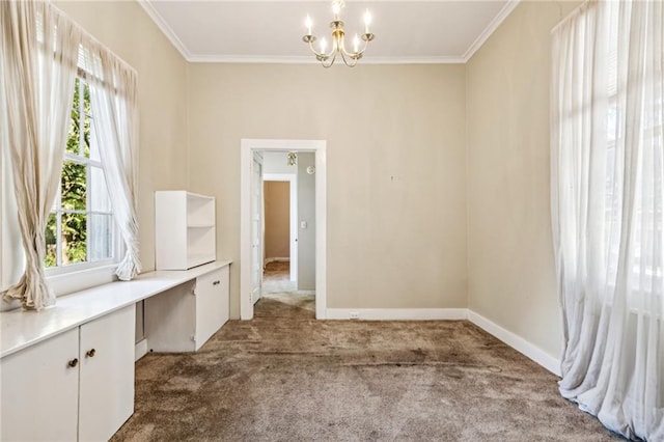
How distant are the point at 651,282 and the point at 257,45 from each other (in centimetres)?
389

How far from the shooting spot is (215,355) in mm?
2842

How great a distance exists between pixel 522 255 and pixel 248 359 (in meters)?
2.58

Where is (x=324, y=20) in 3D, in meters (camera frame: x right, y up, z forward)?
(-0.08, 1.97, 3.16)

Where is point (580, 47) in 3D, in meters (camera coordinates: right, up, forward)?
(1.66, 1.16, 2.15)

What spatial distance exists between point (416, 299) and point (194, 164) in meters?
3.16

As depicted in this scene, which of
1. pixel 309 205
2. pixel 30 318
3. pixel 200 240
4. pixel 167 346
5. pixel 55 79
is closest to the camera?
pixel 30 318

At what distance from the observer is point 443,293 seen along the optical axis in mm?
3965

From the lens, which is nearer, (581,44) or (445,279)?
(581,44)

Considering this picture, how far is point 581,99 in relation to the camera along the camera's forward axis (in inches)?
84.3

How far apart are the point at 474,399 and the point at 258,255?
3460mm

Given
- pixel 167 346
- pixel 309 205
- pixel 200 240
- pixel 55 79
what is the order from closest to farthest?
1. pixel 55 79
2. pixel 167 346
3. pixel 200 240
4. pixel 309 205

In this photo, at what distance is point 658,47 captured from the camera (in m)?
1.64

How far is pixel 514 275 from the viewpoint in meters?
3.03

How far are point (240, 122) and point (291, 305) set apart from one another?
8.39ft

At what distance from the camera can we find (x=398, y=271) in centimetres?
397

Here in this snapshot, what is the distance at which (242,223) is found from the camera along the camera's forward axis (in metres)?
3.91

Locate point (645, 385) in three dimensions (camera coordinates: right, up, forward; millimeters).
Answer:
(1580, -828, 1621)

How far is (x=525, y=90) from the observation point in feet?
9.27

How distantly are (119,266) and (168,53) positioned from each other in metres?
2.30

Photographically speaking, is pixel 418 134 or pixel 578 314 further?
pixel 418 134

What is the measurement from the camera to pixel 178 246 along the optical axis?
3139 mm

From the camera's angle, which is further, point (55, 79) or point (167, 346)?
point (167, 346)
